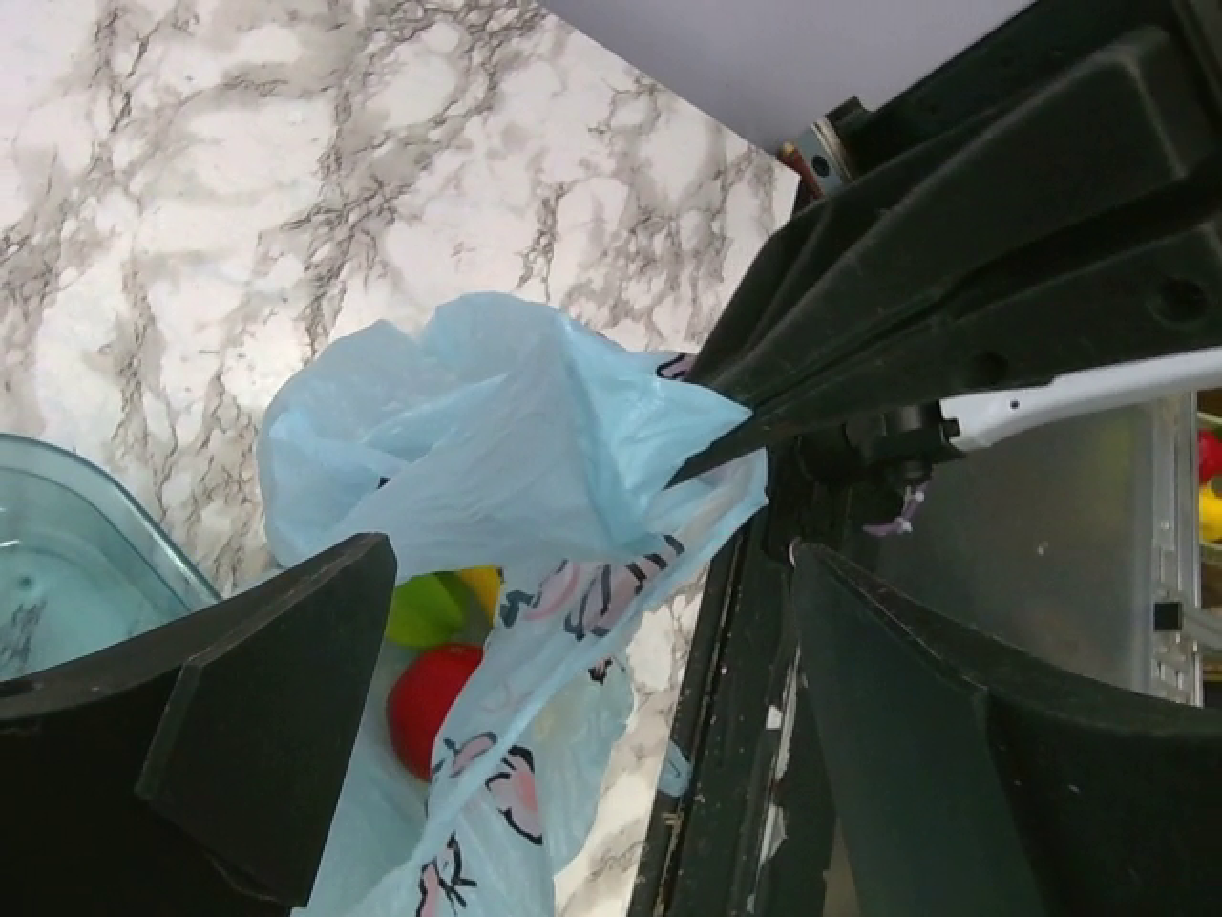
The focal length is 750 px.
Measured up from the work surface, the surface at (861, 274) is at 15.0 inches.
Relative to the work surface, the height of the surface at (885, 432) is 4.7 inches.
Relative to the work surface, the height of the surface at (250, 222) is 0.0 inches.
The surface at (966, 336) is 15.3 inches above the work surface.
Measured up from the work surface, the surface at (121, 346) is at 0.0 inches.
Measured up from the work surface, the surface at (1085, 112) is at 16.7 inches.
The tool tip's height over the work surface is 13.4 inches.
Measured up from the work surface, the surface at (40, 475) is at 3.3 inches.
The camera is 18.8 inches above the work surface.
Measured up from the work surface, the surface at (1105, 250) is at 16.3 inches.
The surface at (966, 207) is 15.8 inches above the work surface.
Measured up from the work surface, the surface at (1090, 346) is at 15.9 inches.
